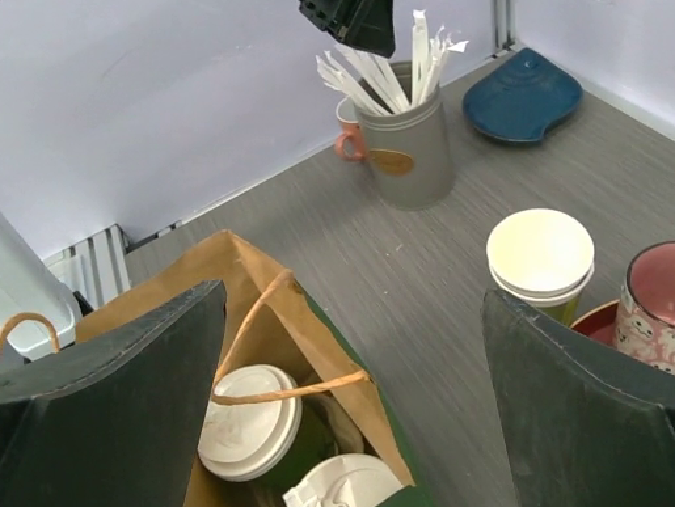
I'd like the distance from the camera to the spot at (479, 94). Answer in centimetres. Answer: Approximately 73.8 centimetres.
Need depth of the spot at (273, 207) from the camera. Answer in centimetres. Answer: About 74.6 centimetres from the camera.
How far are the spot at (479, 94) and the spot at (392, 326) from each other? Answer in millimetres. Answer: I'd say 385 millimetres.
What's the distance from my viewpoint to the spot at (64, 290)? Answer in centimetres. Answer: The spot at (64, 290) sits about 49.7 centimetres away.
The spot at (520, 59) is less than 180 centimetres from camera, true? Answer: Yes
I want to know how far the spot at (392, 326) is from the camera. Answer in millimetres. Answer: Estimated at 572 millimetres.
